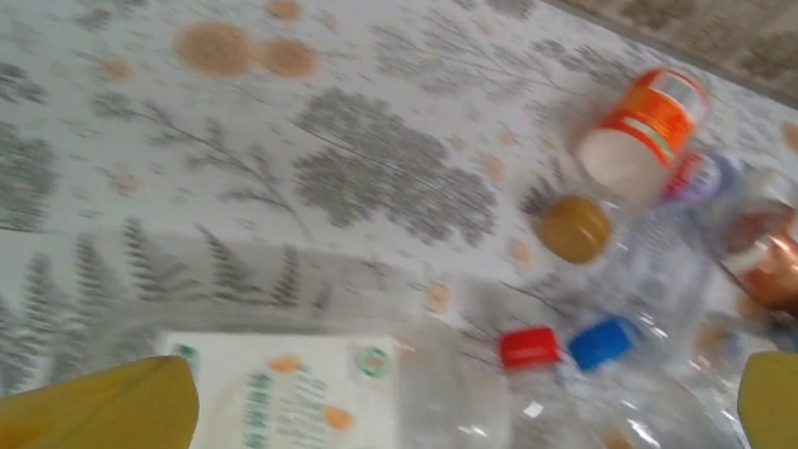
Question: Compute the depth of the red cap in camera coordinates. I need it in cm.
Answer: 26.1cm

Question: Width of the red cap please. I need it in cm.
Answer: 1.8cm

Question: Measure longest side of the red cap. I need it in cm.
Answer: 2.8cm

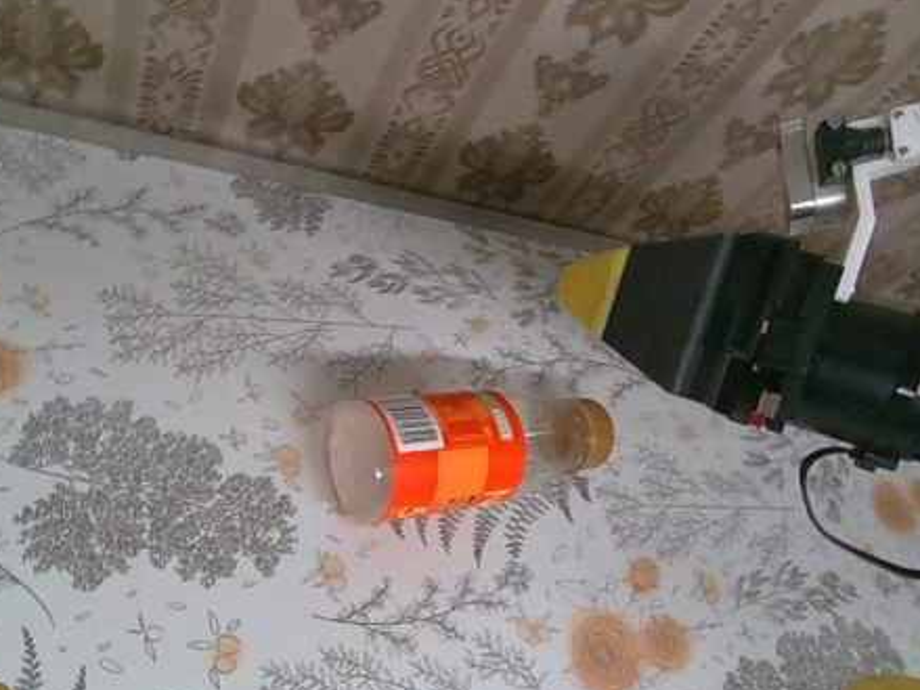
Question: Compute the depth of the white-based bottle in camera coordinates. I need it in cm.
Answer: 35.8cm

Question: Width of the white-based bottle please. I need it in cm.
Answer: 5.3cm

Question: Measure longest side of the white-based bottle. I need it in cm.
Answer: 15.6cm

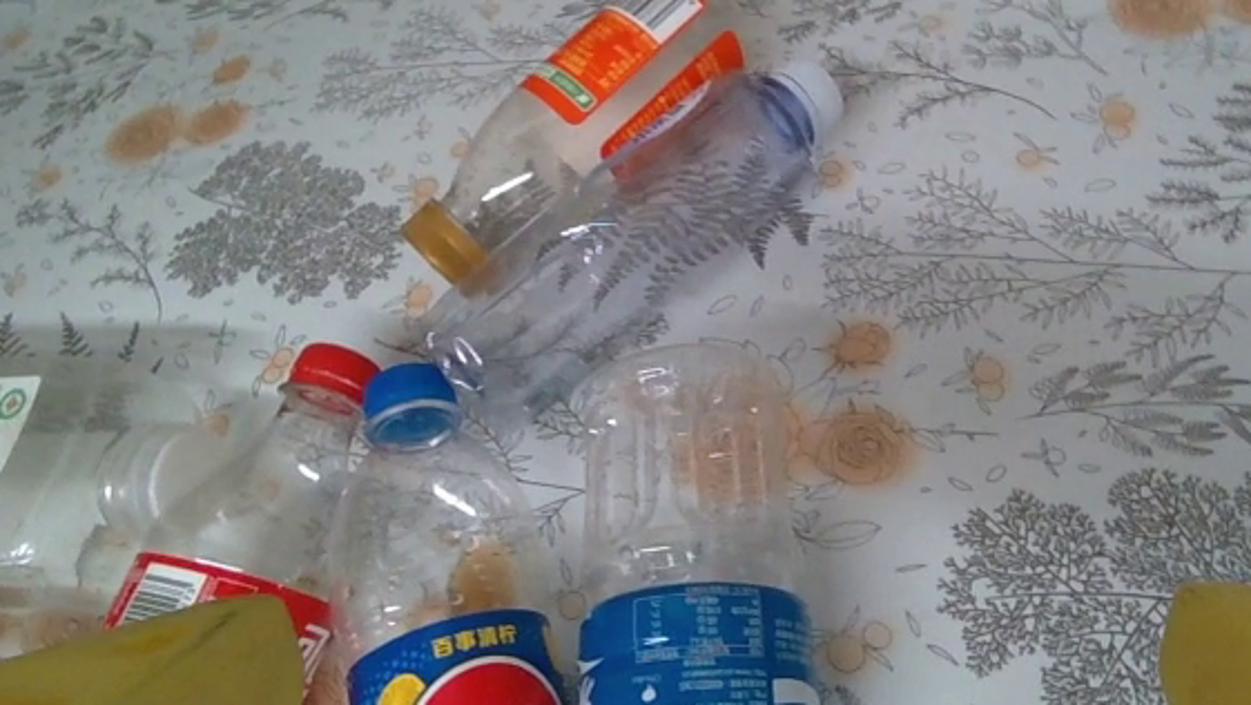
Question: Compute the depth of the blue cap at column 409, row 404 in camera coordinates. I need it in cm.
Answer: 28.6cm

Question: Width of the blue cap at column 409, row 404 please. I need it in cm.
Answer: 3.0cm

